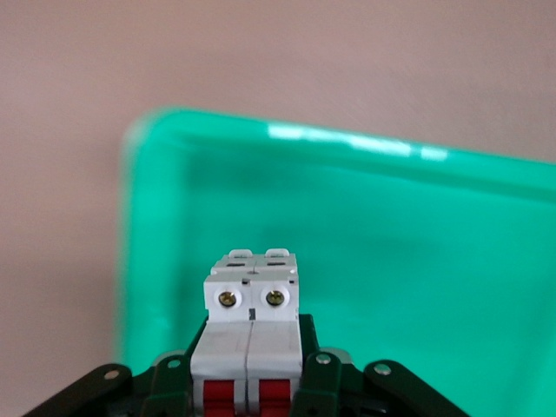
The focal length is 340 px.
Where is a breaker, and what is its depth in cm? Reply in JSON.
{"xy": [248, 355], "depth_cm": 10.6}
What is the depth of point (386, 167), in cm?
21.8
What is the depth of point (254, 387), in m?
0.103
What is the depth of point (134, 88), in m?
0.229
